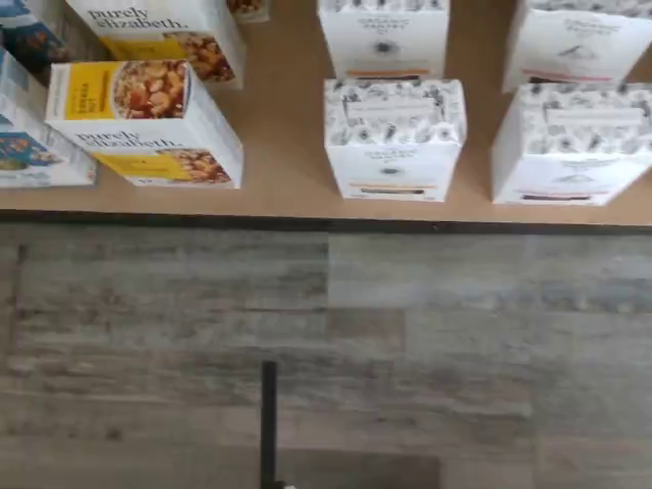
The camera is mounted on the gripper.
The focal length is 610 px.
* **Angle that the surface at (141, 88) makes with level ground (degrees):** 2 deg
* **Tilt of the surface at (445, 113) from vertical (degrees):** 79 deg
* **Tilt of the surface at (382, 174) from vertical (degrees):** 0 deg
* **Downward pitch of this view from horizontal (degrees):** 77 deg
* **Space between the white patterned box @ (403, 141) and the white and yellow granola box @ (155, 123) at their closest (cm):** 11.5 cm
